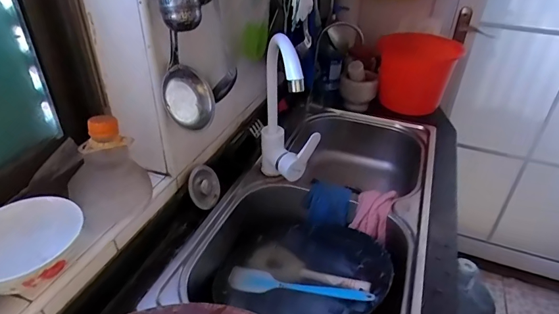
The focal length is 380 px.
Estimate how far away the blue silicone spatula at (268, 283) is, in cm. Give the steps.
Edge pixels: (228, 276), (374, 300)
Physical size ~ 27.1 cm
Size in pixels = sqrt((374 - 228)**2 + (300 - 276)**2) = 148 px
Depth = focal length * physical size / size in pixels = 380 * 27.1 / 148 = 69.6 cm
